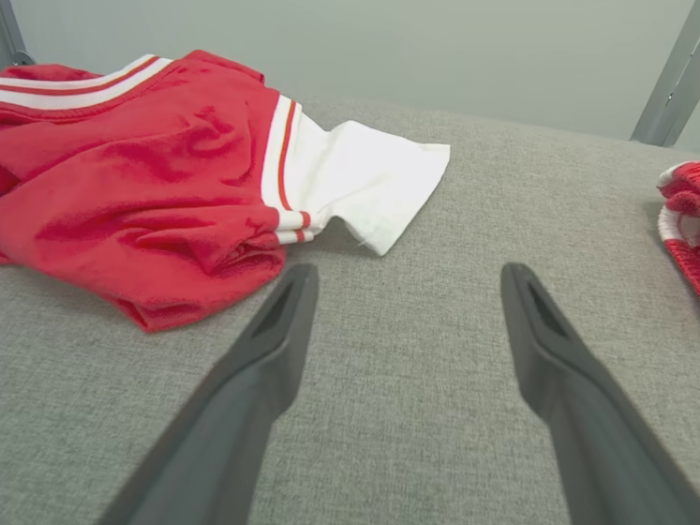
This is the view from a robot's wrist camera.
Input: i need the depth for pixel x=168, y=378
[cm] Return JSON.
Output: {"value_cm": 18.0}
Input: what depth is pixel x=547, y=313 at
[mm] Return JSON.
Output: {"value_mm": 86}
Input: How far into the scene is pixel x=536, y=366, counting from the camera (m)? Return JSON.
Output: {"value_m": 0.079}
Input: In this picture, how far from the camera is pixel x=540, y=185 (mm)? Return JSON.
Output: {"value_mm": 290}
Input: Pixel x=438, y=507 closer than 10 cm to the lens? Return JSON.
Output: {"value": false}
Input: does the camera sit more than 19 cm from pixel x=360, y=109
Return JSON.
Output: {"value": true}
